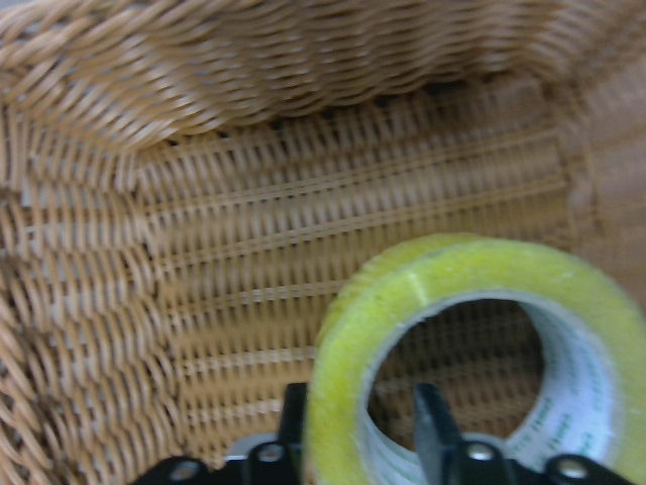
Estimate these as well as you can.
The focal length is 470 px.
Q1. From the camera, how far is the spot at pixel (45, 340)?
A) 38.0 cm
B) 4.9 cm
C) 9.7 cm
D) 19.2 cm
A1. D)

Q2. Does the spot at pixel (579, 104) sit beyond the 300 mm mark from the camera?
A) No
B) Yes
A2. A)

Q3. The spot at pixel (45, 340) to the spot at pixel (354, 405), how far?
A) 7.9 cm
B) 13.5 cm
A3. B)

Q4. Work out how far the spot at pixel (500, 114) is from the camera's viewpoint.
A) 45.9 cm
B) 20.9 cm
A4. B)

